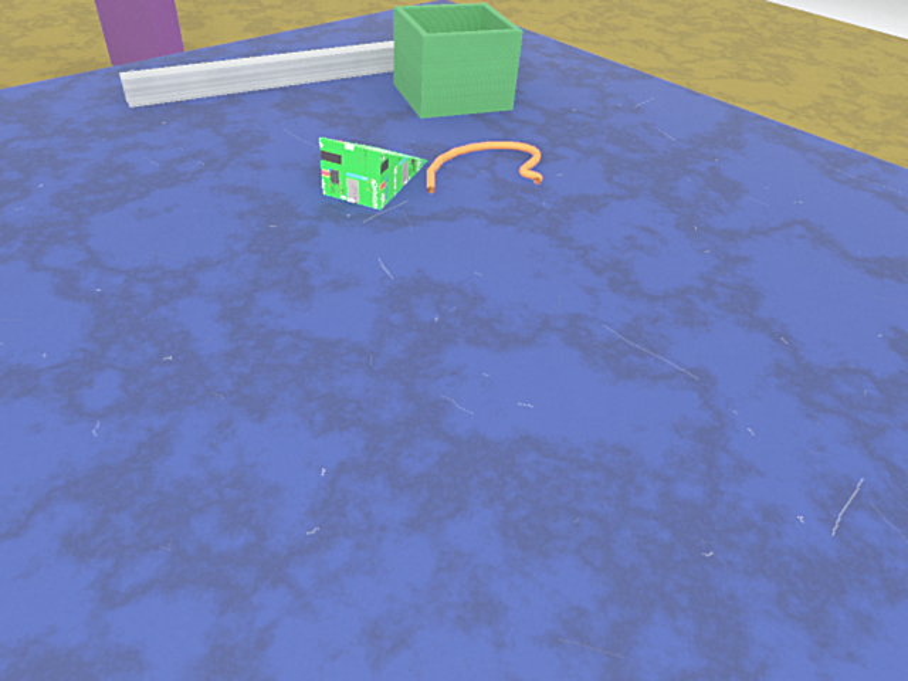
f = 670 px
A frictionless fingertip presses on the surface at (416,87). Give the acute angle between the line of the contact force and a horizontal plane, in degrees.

1 degree

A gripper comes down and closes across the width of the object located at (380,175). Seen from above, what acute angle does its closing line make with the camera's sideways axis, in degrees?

18 degrees

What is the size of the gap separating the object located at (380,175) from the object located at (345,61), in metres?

0.145 m

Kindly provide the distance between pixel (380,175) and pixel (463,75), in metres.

0.177 m

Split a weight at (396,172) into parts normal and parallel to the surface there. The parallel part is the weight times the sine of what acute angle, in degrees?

90 degrees

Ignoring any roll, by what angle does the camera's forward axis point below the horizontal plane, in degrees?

42 degrees

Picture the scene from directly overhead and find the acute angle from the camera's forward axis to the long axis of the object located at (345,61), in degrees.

56 degrees

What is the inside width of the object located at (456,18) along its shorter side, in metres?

0.068 m

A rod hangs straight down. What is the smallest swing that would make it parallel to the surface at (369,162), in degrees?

0 degrees

